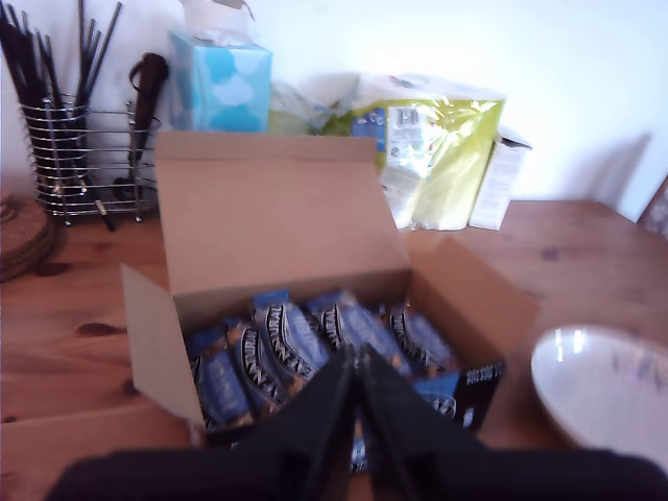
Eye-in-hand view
The open carton box at pixel (261, 224) lies at roughly 43 centimetres from the camera.
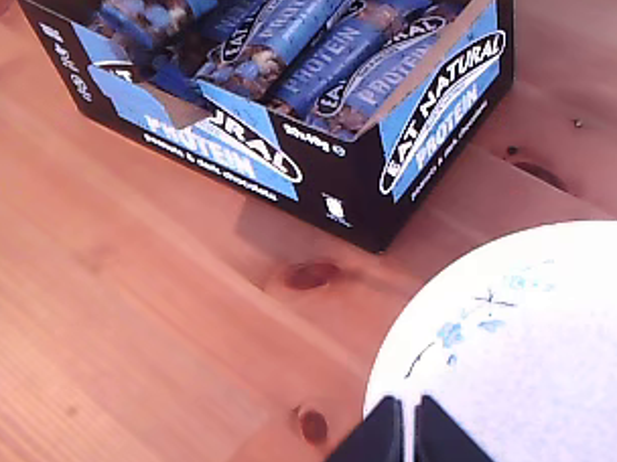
The box at pixel (281, 45) lies at roughly 46 centimetres from the camera.
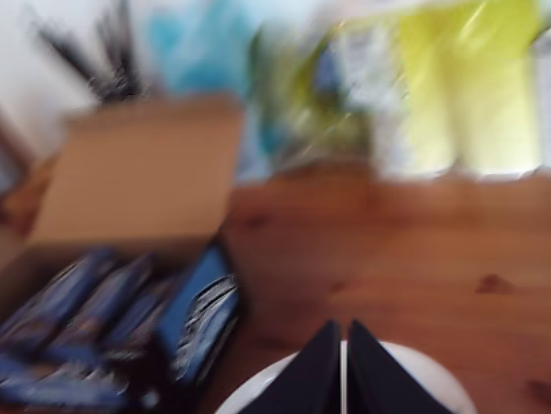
The surface at (165, 217) lies at roughly 60 centimetres from the camera.
